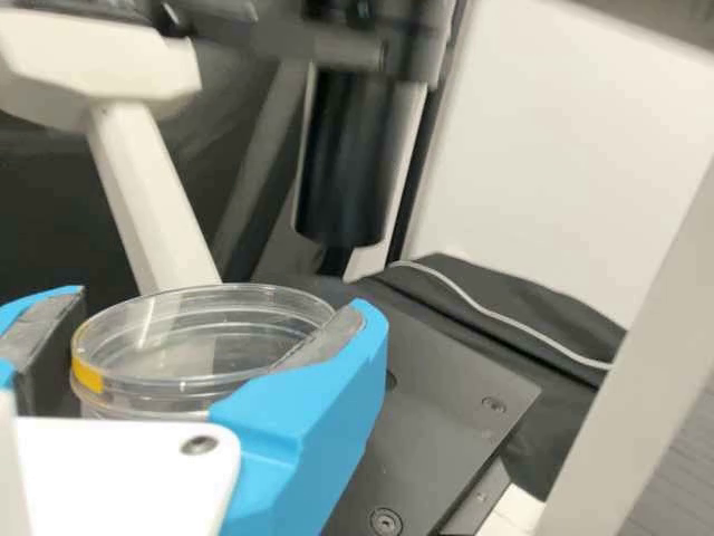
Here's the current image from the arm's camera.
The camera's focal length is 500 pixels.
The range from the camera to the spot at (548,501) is 17.6cm.
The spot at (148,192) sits 29.5cm from the camera.
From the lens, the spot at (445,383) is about 27.3cm away.
